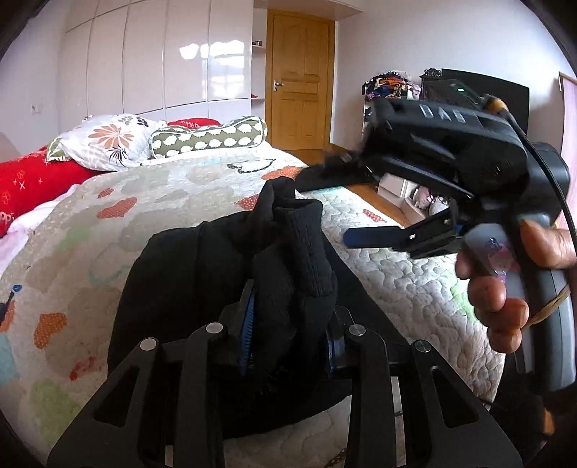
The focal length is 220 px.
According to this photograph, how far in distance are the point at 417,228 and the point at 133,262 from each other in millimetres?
296

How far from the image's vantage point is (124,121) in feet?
2.045

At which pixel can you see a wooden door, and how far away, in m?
[299,86], 2.482 m

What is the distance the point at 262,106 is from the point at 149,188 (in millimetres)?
2559

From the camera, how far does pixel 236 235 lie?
0.164 metres

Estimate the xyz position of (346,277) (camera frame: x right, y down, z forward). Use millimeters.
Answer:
(53, 36, 186)

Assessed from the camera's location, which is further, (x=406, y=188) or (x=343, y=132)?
(x=343, y=132)

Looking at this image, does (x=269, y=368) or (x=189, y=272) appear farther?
(x=189, y=272)

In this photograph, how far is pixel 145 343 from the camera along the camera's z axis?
63 mm

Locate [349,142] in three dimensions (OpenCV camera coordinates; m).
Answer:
(0.841, -1.227, 2.652)

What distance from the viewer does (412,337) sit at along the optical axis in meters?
0.148

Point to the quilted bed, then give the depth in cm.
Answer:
[173, 187], 41.3 cm

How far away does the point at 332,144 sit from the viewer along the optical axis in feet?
10.010

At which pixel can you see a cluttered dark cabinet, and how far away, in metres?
[391,89], 1.462 metres

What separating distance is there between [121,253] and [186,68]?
83.85 inches

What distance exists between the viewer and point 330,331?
80mm

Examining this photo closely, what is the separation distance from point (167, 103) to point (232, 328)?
2250 millimetres

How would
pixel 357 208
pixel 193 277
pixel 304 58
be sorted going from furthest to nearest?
pixel 304 58 > pixel 357 208 > pixel 193 277

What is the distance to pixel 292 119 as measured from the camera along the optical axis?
2710 mm

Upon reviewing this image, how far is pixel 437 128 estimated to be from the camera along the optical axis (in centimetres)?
7.1
